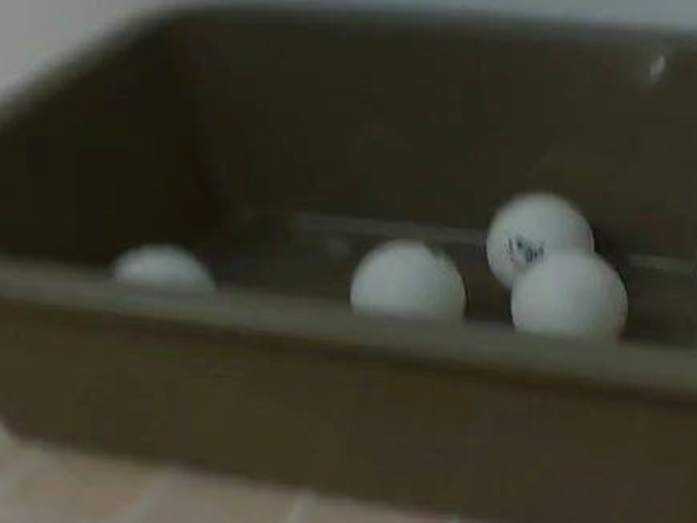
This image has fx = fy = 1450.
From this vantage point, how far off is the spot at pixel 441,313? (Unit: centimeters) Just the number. 50.7
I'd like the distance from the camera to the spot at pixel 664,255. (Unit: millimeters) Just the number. 555
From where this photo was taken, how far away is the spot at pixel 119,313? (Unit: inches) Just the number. 16.0
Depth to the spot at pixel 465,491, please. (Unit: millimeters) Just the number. 433
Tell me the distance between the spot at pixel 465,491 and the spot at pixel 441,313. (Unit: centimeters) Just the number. 9.0
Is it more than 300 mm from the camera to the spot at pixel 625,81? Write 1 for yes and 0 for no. 1
